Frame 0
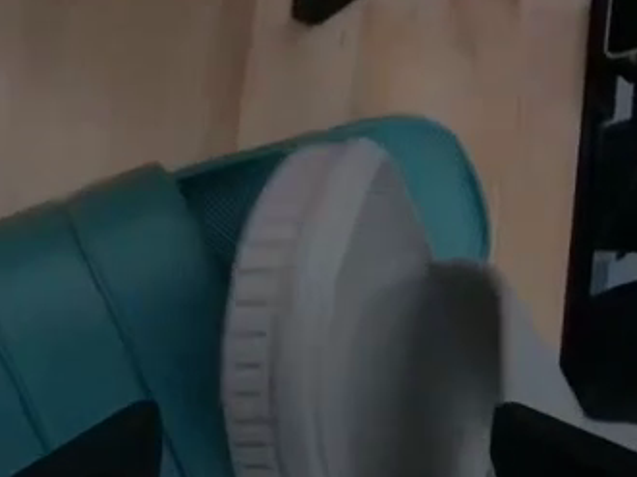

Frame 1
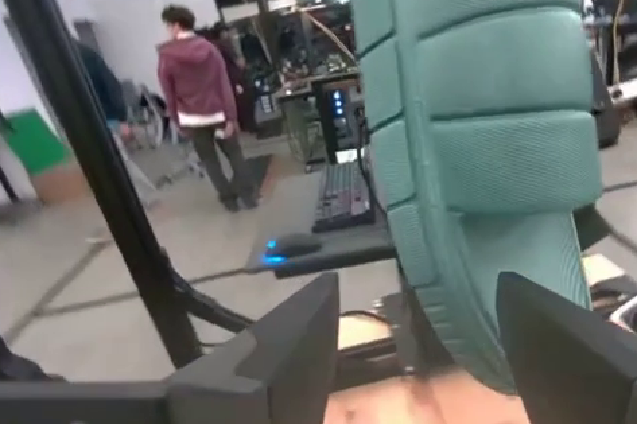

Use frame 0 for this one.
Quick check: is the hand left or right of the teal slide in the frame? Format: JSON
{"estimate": "right"}
